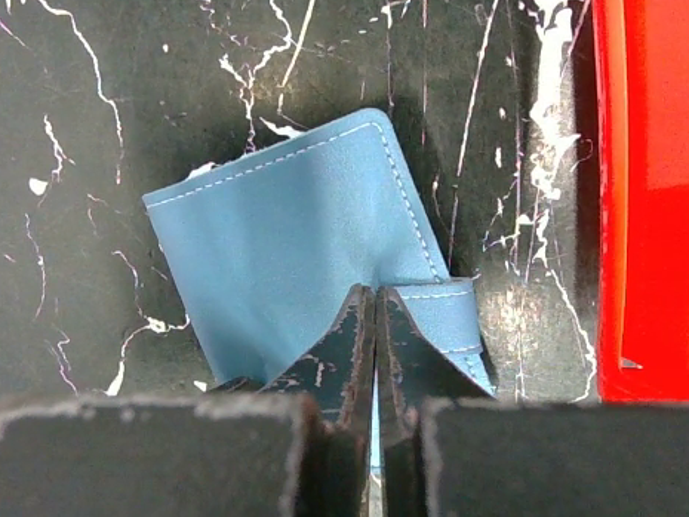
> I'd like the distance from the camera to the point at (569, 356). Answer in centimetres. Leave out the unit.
17.4
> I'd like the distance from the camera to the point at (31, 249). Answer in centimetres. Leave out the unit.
19.7
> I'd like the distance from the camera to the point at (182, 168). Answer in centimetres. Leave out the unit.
17.6
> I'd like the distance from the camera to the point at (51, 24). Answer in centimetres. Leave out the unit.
16.8
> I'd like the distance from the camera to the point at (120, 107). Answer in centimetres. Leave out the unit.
17.3
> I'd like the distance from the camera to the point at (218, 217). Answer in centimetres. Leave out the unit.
16.5
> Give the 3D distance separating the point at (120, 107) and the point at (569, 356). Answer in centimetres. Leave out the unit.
15.3
